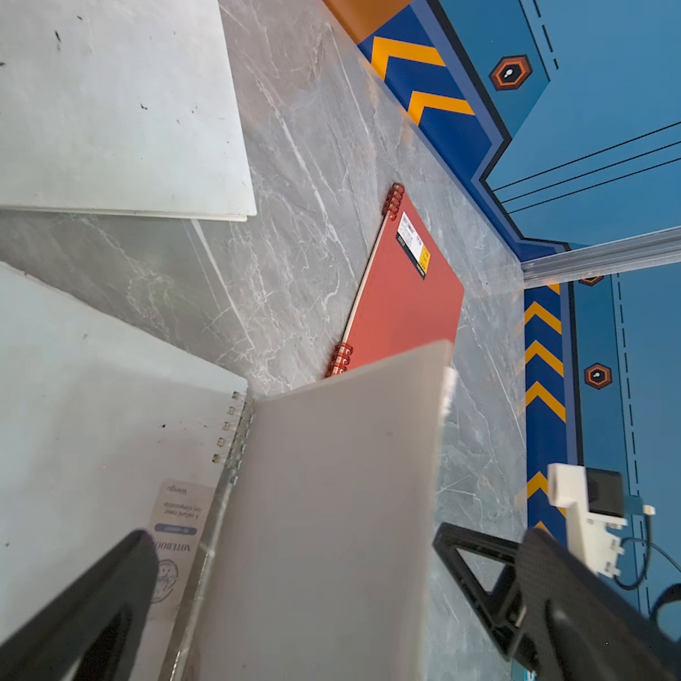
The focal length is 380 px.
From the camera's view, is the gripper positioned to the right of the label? no
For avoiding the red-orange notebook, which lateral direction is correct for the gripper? left
